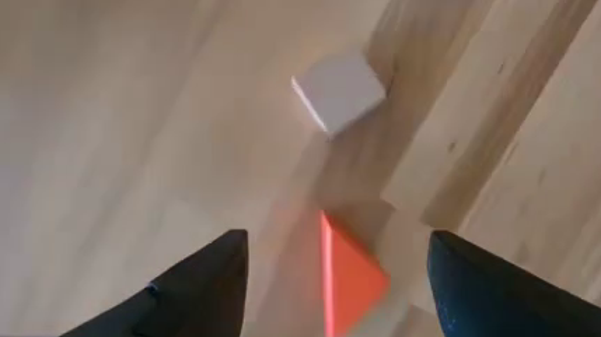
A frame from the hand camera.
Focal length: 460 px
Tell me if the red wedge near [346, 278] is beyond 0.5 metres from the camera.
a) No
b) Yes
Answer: a)
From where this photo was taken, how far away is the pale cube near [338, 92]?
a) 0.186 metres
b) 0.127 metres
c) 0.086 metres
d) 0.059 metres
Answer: a)
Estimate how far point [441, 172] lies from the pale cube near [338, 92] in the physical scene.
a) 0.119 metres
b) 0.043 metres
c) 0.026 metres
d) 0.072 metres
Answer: d)
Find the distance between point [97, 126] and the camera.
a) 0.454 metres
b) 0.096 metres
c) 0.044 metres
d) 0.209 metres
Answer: d)
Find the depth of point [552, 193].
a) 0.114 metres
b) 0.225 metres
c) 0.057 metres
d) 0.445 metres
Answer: b)
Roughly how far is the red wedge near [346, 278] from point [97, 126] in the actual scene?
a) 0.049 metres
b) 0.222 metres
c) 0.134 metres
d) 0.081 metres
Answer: c)
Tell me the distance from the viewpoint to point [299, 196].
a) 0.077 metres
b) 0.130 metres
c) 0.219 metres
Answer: c)
